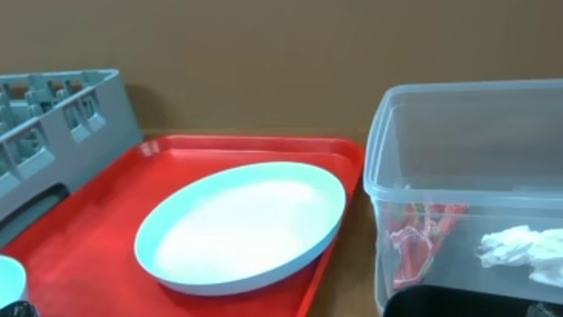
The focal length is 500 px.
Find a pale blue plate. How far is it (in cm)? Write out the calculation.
Location: (245, 225)
Edges: (140, 263), (345, 194)
Apparent size = √((345 − 140)² + (263 − 194)²) = 216 px
True size ≈ 18.7 cm
Depth = focal length × true size / apparent size = 500 × 18.7 / 216 = 43.3 cm
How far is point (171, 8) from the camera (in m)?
0.618
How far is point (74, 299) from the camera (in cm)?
40.1
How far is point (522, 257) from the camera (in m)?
0.334
